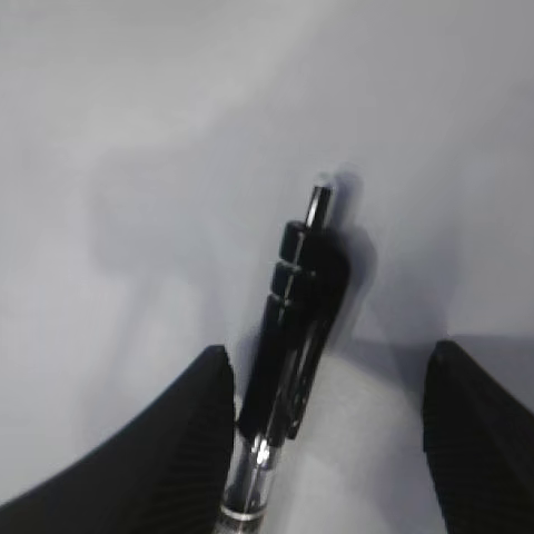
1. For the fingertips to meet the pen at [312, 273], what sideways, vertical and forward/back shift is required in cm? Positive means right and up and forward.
-0.3, +2.1, +0.1
